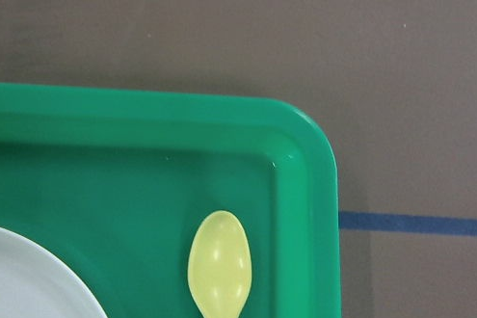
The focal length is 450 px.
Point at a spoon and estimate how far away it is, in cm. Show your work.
Position in the image: (219, 257)
Edge pixels: (188, 275), (251, 275)
Span in pixels = 251 - 188 = 63 px
True span: about 3.2 cm
Distance = focal length * true span / span in pixels = 450 * 3.2 / 63 = 22.9 cm
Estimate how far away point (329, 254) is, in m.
0.211
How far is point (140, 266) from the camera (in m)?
0.230
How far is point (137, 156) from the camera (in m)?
0.241
